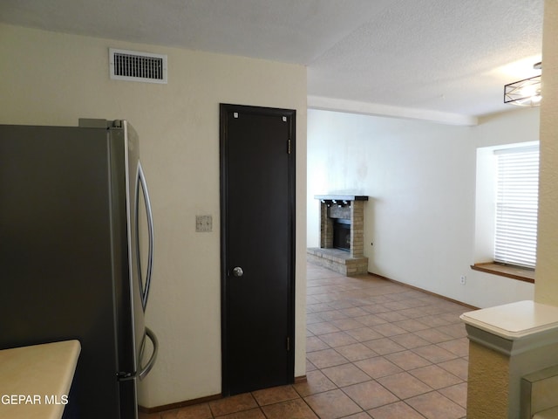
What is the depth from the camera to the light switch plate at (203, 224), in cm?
242.0
